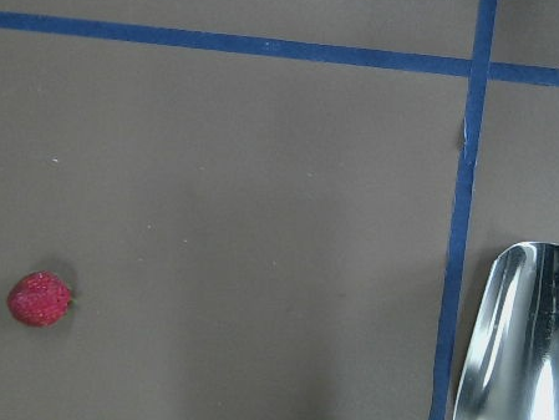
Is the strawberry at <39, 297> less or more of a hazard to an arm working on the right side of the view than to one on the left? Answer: less
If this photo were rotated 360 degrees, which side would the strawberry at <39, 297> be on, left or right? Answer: left
